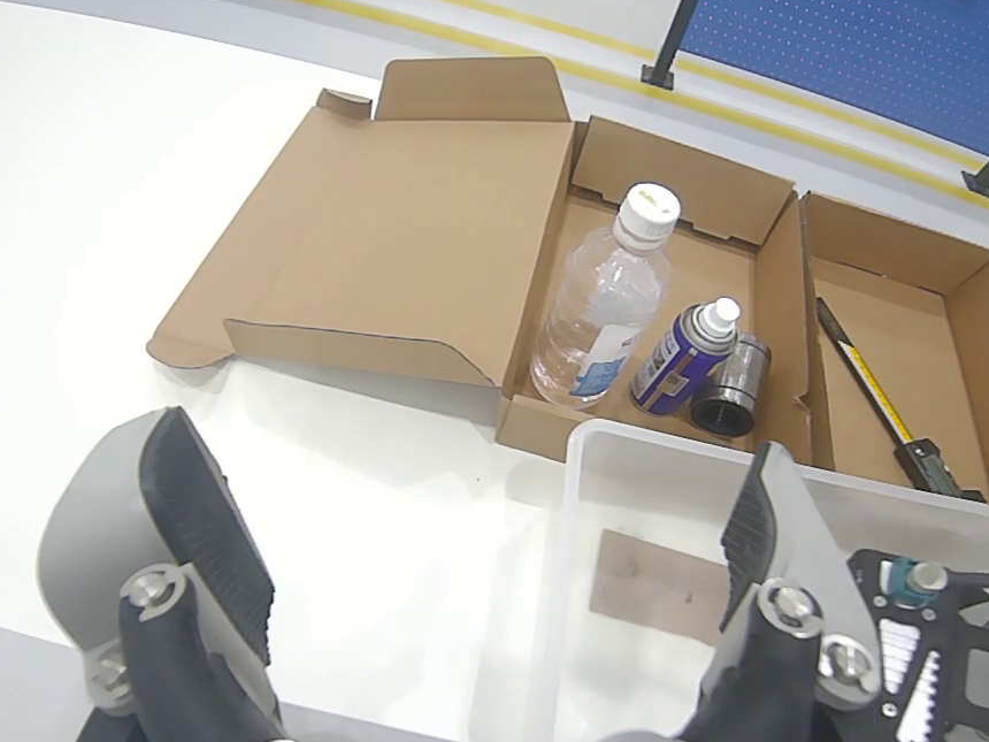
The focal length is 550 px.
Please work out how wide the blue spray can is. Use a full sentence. Side to side, the width of the blue spray can is about 39 mm.
